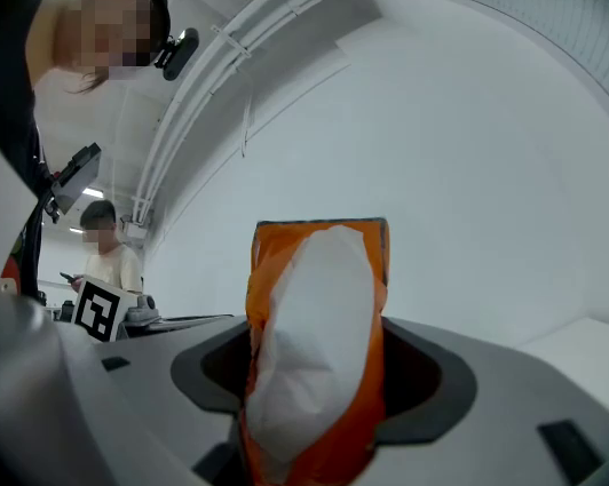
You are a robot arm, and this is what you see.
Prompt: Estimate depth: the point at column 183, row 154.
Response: 288.4 cm

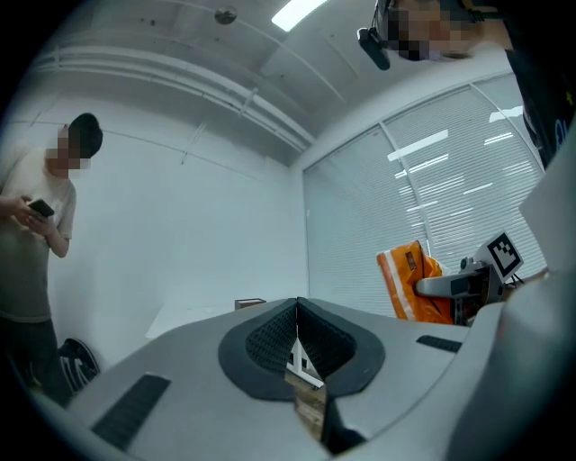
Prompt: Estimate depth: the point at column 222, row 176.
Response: 148.2 cm

